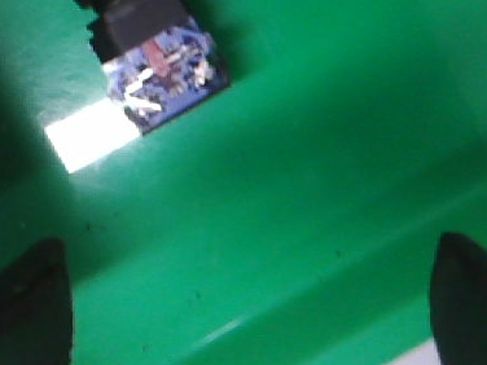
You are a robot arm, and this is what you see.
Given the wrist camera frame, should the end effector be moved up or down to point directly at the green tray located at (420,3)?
up
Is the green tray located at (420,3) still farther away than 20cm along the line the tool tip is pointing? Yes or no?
No
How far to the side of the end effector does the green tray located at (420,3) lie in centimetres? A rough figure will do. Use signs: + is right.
+6
